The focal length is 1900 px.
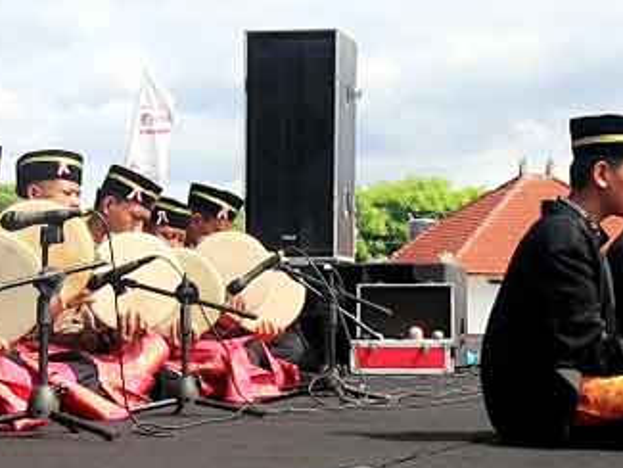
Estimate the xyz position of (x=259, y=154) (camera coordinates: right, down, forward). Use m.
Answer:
(-0.38, -0.58, 13.83)

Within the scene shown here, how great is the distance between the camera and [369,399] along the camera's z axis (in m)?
9.65

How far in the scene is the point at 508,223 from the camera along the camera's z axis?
47.5m

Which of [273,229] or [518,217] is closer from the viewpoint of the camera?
[273,229]

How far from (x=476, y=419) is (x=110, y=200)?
9.63ft

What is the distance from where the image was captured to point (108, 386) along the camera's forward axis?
26.8 ft

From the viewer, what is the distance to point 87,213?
6.55 meters

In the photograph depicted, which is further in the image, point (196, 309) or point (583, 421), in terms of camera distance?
point (196, 309)

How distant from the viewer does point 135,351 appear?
28.4 ft

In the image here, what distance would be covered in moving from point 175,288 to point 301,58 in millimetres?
5441

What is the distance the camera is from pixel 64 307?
293 inches

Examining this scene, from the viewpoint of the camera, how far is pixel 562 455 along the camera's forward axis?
587 cm

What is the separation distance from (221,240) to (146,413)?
236 centimetres

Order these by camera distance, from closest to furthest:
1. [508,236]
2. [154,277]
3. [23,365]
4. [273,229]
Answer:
1. [23,365]
2. [154,277]
3. [273,229]
4. [508,236]

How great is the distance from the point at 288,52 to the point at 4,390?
7.13 m

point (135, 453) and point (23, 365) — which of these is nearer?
point (135, 453)

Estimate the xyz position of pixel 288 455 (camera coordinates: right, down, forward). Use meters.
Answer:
(-0.07, 0.67, 5.81)

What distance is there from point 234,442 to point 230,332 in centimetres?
379

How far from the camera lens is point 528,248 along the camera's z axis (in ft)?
20.4

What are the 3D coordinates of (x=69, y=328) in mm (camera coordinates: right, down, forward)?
(-1081, 424, 8540)

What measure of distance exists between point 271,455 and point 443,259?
984 centimetres

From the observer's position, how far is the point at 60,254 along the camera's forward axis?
24.7ft

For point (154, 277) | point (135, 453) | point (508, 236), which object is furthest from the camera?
point (508, 236)
